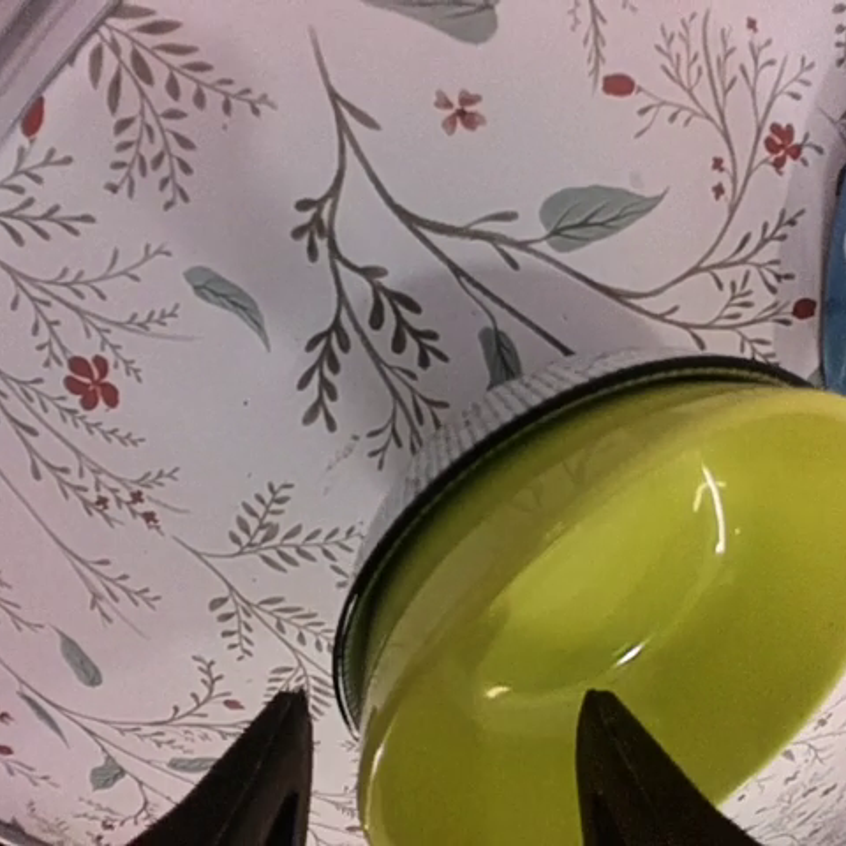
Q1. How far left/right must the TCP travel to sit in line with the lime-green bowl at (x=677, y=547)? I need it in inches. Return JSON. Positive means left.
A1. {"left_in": -2.1}

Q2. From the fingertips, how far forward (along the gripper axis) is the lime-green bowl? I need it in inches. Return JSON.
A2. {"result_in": 1.5}

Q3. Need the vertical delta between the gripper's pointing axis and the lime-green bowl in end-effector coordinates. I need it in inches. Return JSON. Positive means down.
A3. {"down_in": -0.2}

